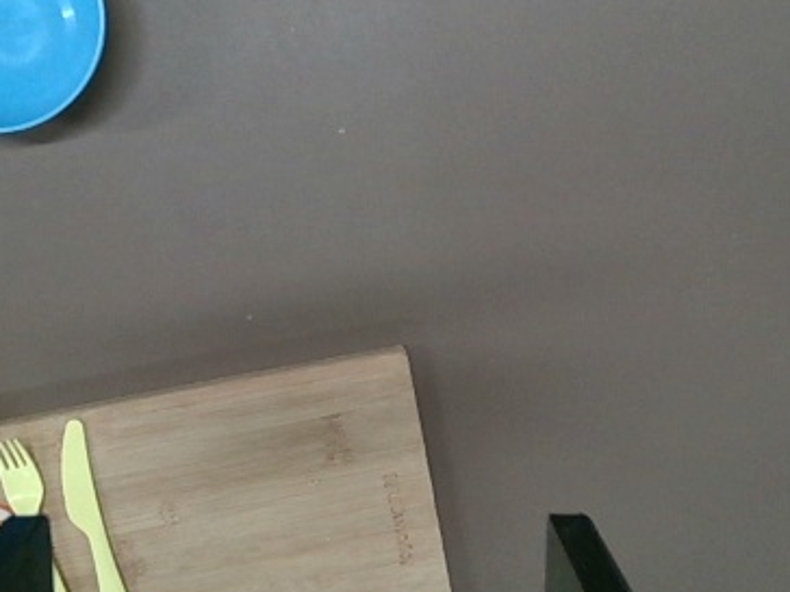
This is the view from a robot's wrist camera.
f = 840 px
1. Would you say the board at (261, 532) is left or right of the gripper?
left
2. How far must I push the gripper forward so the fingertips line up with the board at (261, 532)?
394 mm
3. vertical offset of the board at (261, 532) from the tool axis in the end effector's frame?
down 188 mm
